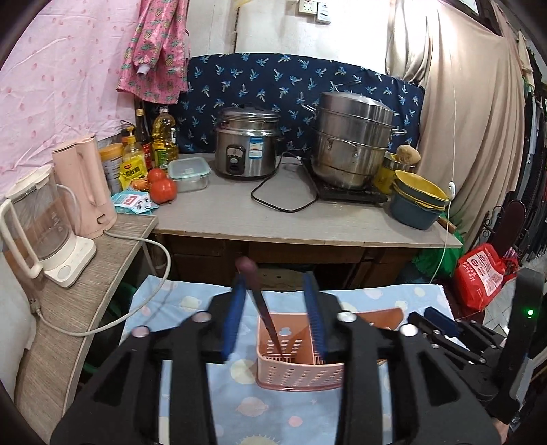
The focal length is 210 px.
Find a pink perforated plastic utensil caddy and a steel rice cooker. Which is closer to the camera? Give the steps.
Pink perforated plastic utensil caddy: pixel (298, 371), depth ≈ 18.8 cm
Steel rice cooker: pixel (244, 147), depth ≈ 68.7 cm
Comparison: 18.8 < 68.7
Closer to the camera: pink perforated plastic utensil caddy
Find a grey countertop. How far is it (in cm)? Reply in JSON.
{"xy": [308, 218], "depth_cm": 60.7}
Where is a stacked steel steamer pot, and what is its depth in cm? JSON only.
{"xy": [351, 141], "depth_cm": 59.9}
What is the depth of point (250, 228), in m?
0.54
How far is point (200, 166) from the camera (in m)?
0.69
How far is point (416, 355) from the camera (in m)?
0.05
